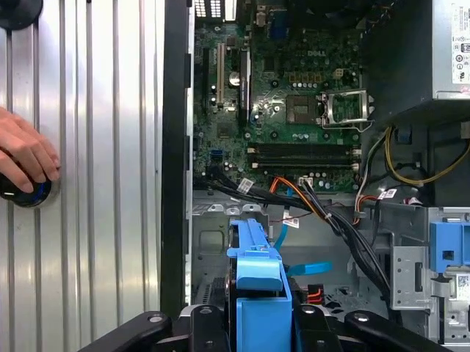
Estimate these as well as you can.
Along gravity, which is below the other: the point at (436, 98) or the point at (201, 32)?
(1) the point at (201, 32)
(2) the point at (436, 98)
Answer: 1
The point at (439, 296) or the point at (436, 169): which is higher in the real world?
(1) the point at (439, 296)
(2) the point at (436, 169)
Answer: 1
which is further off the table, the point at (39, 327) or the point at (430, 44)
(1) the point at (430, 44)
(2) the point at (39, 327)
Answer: 1
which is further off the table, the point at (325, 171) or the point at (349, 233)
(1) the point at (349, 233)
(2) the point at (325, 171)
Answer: 1
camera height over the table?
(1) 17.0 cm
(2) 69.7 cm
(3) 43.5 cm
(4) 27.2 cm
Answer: 3
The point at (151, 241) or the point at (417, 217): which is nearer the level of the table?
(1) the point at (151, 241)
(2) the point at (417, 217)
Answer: 1
